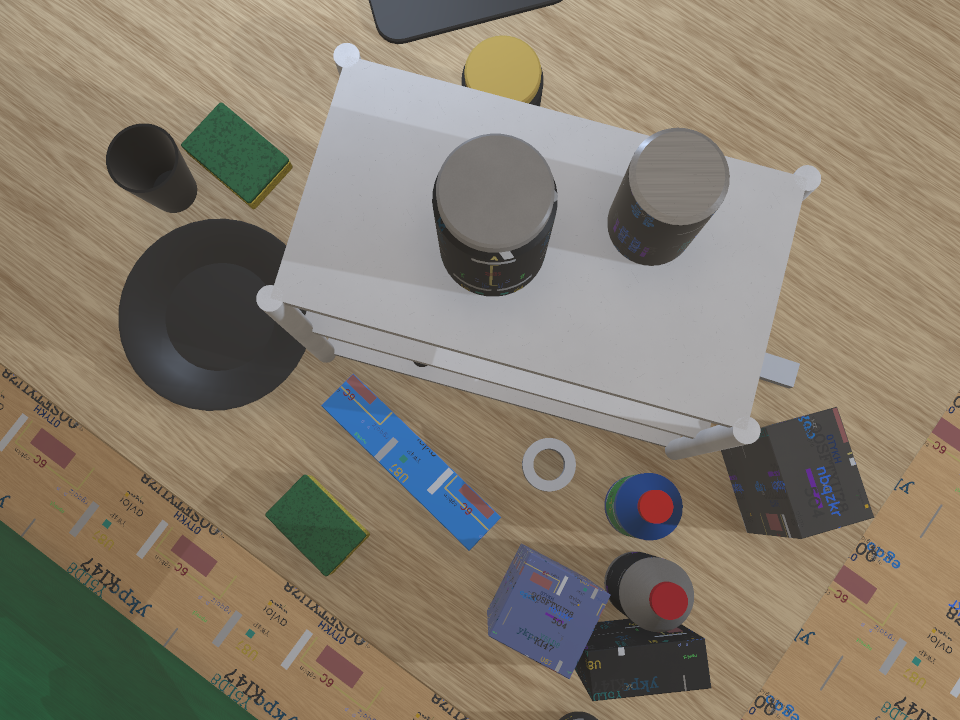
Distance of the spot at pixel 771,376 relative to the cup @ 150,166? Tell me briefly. Around 67.7 cm.
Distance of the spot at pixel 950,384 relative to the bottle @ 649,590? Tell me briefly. Around 42.6 cm.
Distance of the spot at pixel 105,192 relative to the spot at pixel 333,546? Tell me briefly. Around 45.1 cm.
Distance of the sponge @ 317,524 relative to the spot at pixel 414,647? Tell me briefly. Around 15.9 cm.
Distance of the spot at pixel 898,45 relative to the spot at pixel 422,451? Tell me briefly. Around 67.7 cm.
